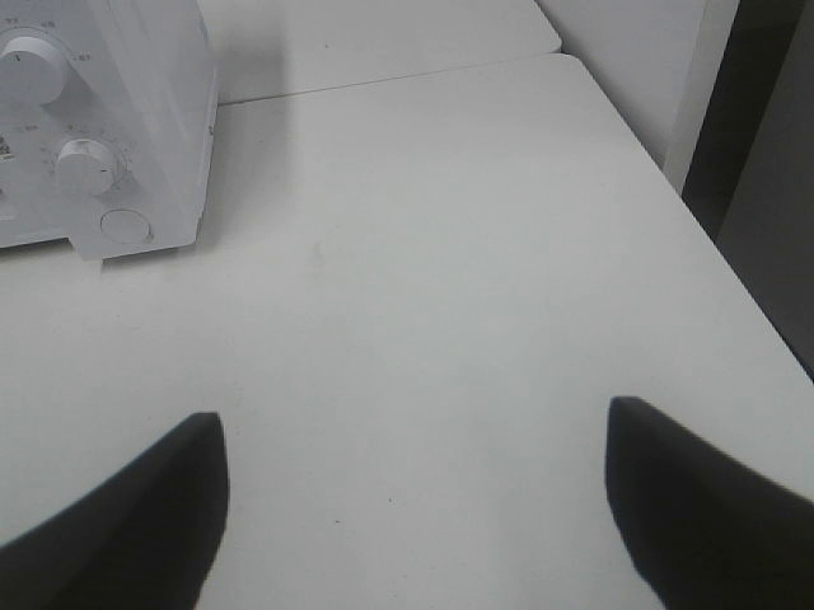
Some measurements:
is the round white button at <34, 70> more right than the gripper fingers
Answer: no
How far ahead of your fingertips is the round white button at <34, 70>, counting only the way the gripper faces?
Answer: 0.313 m ahead.
